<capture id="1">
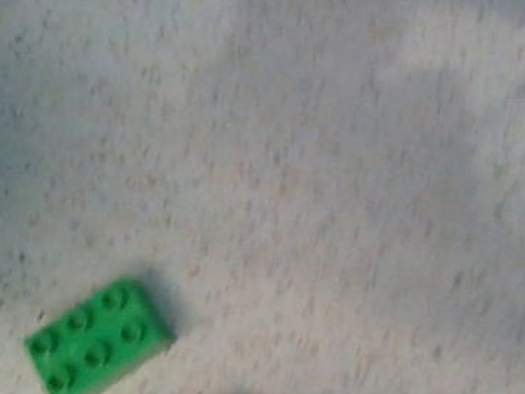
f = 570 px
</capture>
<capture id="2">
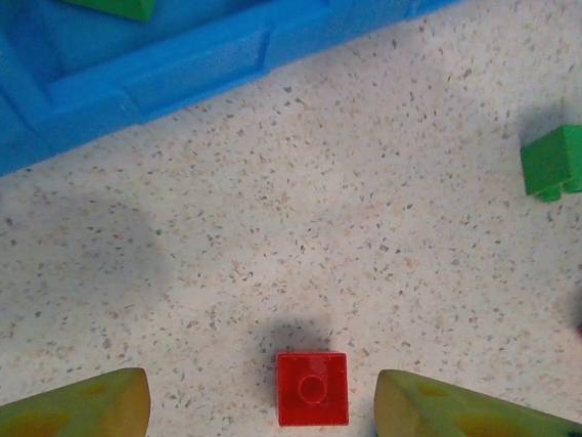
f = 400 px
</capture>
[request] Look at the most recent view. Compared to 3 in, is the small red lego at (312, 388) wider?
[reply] No
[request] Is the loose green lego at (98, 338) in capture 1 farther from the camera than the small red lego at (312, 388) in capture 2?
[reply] Yes
